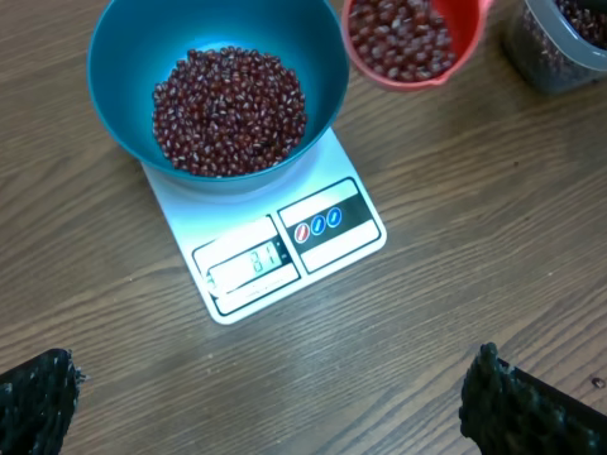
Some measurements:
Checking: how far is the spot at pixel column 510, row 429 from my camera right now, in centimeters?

About 8.3 centimeters from the camera.

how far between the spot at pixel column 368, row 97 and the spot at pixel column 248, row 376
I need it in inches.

Estimated: 10.3 inches.

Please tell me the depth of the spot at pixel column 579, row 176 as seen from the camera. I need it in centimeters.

I'd say 37.9 centimeters.

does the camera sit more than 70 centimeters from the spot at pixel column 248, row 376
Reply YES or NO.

NO

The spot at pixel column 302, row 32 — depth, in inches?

I'd say 12.1 inches.

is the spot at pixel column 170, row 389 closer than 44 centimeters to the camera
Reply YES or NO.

YES

